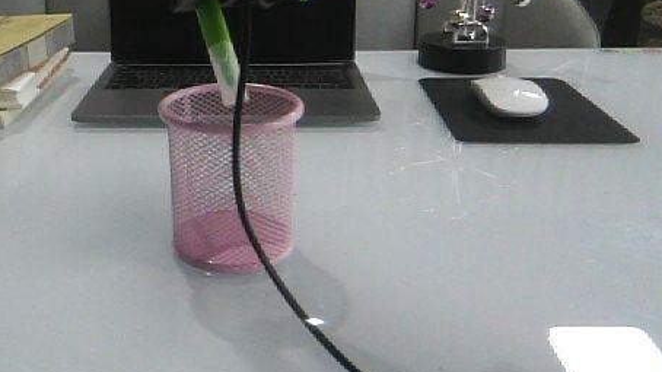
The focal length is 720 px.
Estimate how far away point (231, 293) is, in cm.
43.0
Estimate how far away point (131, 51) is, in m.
0.885
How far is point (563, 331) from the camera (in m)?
0.393
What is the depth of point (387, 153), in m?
0.630
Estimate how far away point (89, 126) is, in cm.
69.6
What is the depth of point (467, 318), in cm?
40.3
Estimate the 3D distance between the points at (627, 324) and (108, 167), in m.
0.404
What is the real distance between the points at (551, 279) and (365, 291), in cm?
11.7
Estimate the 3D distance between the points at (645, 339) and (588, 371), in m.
0.051
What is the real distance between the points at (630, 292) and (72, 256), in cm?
34.7
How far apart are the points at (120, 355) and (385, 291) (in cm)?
16.1
